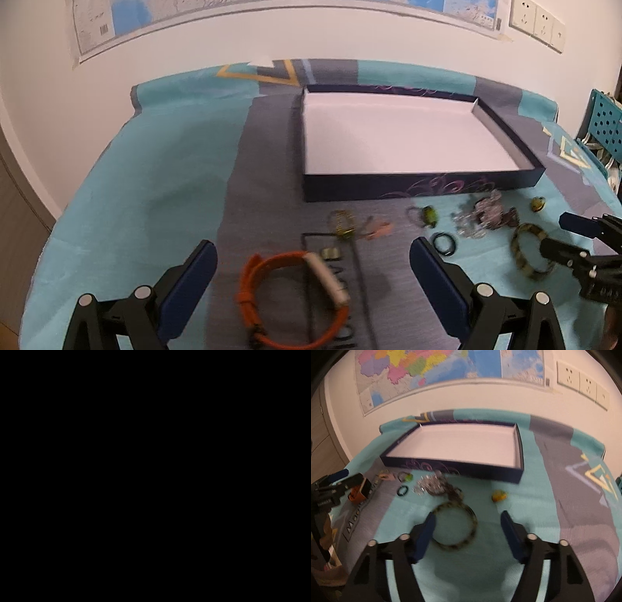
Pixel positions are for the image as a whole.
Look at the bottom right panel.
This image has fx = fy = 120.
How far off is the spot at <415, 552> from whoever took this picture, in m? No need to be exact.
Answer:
0.06 metres
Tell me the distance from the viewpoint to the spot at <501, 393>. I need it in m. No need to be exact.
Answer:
0.28 metres
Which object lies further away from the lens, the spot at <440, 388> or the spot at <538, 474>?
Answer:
the spot at <440, 388>
